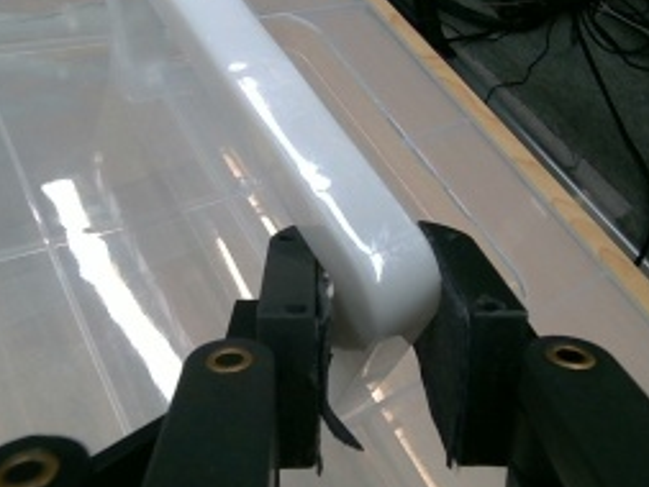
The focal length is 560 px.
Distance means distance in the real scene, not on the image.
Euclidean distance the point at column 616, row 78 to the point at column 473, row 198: 144.2 cm
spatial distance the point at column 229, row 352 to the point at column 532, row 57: 162.7 cm
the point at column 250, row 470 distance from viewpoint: 5.4 cm
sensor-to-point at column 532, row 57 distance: 150.2 cm
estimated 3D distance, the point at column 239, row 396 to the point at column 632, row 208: 140.2 cm
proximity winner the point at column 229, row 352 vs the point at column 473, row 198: the point at column 229, row 352
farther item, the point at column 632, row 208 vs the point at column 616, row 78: the point at column 616, row 78
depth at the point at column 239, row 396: 6.5 cm
